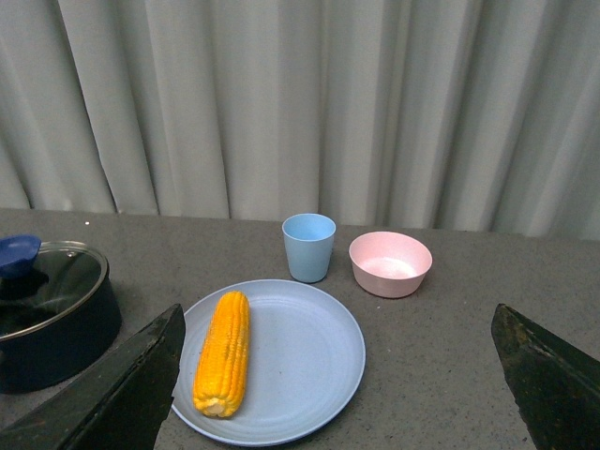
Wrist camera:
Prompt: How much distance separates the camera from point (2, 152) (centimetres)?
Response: 71.4

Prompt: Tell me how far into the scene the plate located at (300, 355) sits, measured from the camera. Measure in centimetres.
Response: 43.9

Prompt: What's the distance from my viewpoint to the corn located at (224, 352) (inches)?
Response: 15.1

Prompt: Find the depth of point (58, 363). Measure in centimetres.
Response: 40.0

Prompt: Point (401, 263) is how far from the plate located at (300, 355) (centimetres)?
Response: 24.1

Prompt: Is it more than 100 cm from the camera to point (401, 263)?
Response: No

